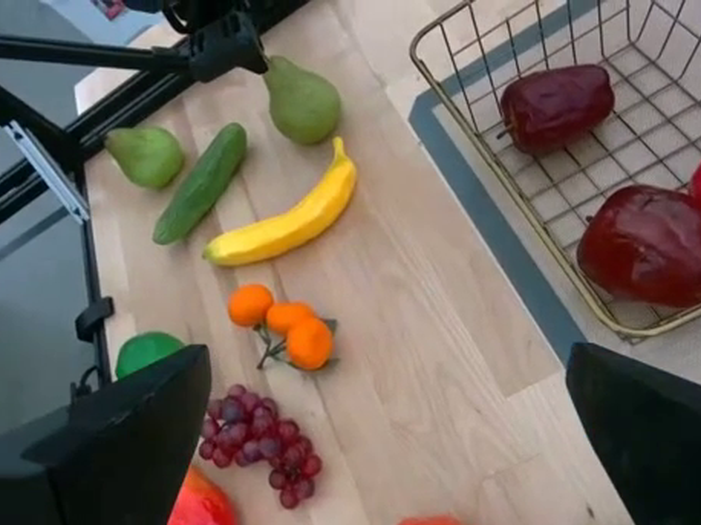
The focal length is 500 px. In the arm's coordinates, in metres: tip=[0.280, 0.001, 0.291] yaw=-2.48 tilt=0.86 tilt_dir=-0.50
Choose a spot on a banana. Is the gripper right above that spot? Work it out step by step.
Banana: at (279, 234)
Going straight down, the gripper lands at: (531, 453)
Error right in the image ≈ -0.203 m
Error up in the image ≈ 0.210 m
Image right, in the arm's axes = (cos(yaw), sin(yaw)) = (cos(-2.48), sin(-2.48)) = (-0.789, -0.614)
Image up, in the arm's axes = (-sin(yaw), cos(yaw)) = (0.614, -0.789)
Move = error right · image right + error up · image up = -0.203 · (-0.789, -0.614) + 0.210 · (0.614, -0.789) = (0.289, -0.041) m
Goal = tip + move = (0.280, 0.001) + (0.289, -0.041) = (0.569, -0.040) m
Distance to move = √(0.289² + (-0.041)²) = 0.292 m
Lined up (within 0.02 m)? 0.292 ≥ 0.02, so no
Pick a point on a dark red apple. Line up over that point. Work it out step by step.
Dark red apple: at (655, 251)
Going straight down, the gripper lands at: (531, 453)
Error right in the image ≈ 0.098 m
Error up in the image ≈ 0.113 m
Image right, in the arm's axes = (cos(yaw), sin(yaw)) = (cos(-2.48), sin(-2.48)) = (-0.789, -0.614)
Image up, in the arm's axes = (-sin(yaw), cos(yaw)) = (0.614, -0.789)
Move = error right · image right + error up · image up = 0.098 · (-0.789, -0.614) + 0.113 · (0.614, -0.789) = (-0.008, -0.149) m
Goal = tip + move = (0.280, 0.001) + (-0.008, -0.149) = (0.272, -0.148) m
Distance to move = √((-0.008)² + (-0.149)²) = 0.149 m
Lined up already (within 0.02 m)? 0.149 ≥ 0.02, so no
